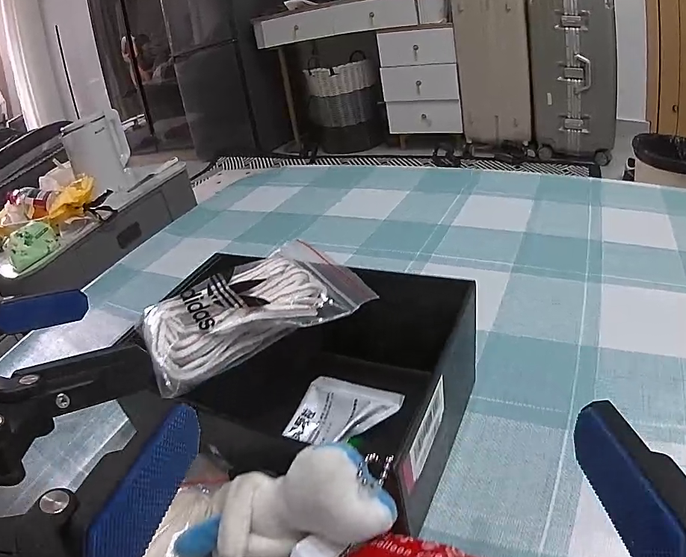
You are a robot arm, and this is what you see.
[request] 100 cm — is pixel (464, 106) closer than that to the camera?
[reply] No.
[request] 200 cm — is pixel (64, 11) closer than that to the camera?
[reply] No.
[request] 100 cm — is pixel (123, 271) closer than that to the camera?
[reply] Yes.
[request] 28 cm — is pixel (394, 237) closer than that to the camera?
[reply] No.
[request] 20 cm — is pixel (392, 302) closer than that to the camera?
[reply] No.
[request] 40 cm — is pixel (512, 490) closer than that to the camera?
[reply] Yes.
